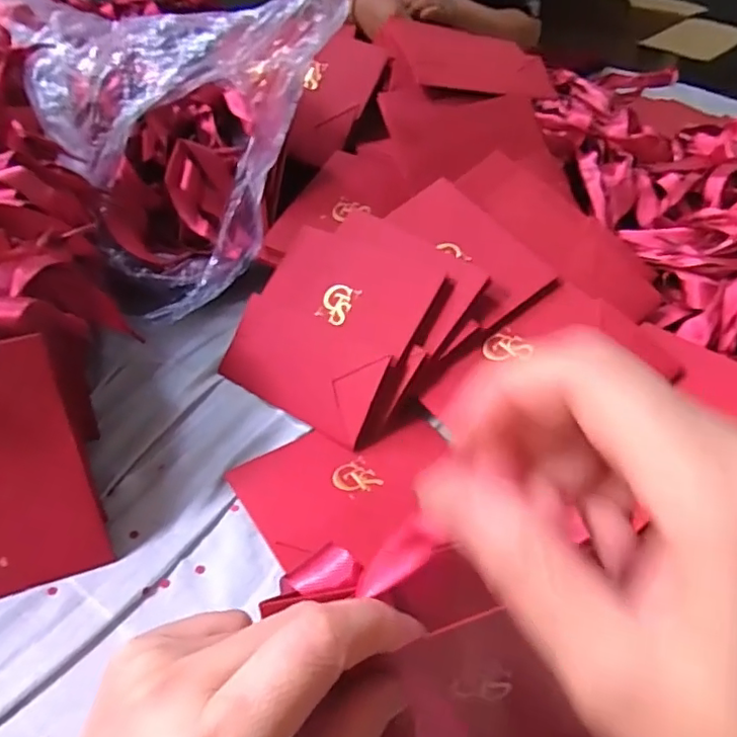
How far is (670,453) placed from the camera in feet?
0.393

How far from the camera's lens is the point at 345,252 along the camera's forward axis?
1.531ft

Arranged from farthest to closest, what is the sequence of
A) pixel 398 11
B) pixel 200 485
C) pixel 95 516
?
pixel 398 11 → pixel 200 485 → pixel 95 516

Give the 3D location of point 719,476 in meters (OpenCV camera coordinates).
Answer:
(0.067, 0.021, 0.114)

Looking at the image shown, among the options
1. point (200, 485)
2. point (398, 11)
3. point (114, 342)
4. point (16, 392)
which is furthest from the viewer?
point (398, 11)

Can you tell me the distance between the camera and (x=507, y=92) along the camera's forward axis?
55.6 cm

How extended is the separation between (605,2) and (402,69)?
1160 mm

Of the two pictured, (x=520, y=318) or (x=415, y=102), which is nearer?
(x=520, y=318)

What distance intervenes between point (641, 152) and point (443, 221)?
23.7 cm

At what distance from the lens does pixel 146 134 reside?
507mm

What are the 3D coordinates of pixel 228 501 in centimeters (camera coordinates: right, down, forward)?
(-8.9, 8.5, 37.7)

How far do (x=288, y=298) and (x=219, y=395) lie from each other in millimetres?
92

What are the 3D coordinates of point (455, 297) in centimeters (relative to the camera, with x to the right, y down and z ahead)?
(6.1, -5.1, 42.3)

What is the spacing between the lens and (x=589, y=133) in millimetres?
563

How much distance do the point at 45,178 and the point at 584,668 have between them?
1.487 ft

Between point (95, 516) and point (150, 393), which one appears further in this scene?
point (150, 393)

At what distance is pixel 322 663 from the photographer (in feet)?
0.493

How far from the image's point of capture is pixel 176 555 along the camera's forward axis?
0.347 m

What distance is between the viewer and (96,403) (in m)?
0.436

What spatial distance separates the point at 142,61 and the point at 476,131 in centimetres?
28.6

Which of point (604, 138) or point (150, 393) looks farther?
point (604, 138)

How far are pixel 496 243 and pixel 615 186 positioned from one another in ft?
0.484

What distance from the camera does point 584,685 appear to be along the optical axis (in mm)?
122
